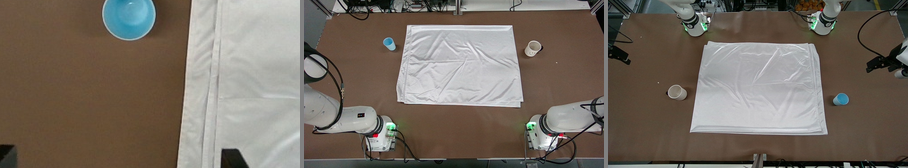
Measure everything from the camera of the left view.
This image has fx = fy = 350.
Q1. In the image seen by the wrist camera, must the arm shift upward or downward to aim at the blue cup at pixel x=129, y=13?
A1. Up

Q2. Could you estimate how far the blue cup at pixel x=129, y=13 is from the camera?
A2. 57.3 cm

